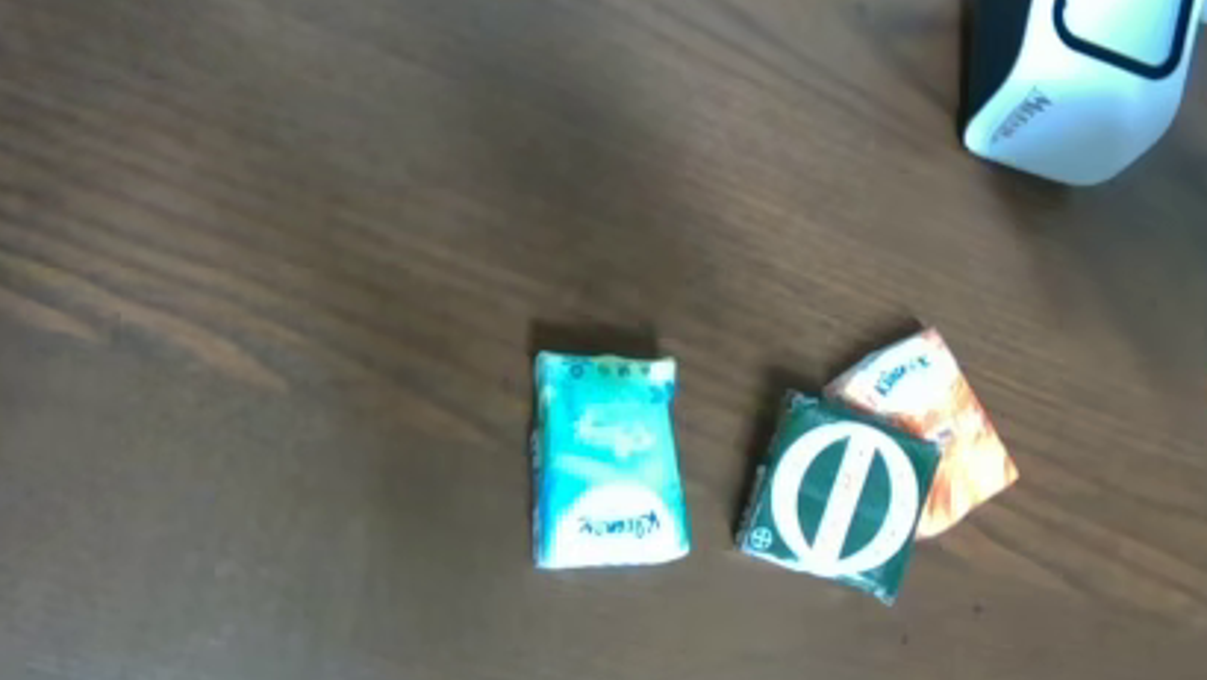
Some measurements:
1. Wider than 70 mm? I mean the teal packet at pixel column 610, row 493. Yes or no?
No
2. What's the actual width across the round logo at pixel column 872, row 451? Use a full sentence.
The real-world width of the round logo at pixel column 872, row 451 is close to 56 mm.
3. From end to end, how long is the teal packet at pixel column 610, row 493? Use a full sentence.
The physical length of the teal packet at pixel column 610, row 493 comes to roughly 72 mm.
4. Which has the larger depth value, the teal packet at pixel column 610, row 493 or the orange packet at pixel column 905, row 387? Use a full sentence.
For the teal packet at pixel column 610, row 493 versus the orange packet at pixel column 905, row 387, the deeper object is the orange packet.
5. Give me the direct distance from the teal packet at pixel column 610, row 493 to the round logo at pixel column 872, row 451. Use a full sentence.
The straight-line distance between the teal packet at pixel column 610, row 493 and the round logo at pixel column 872, row 451 is 101 mm.
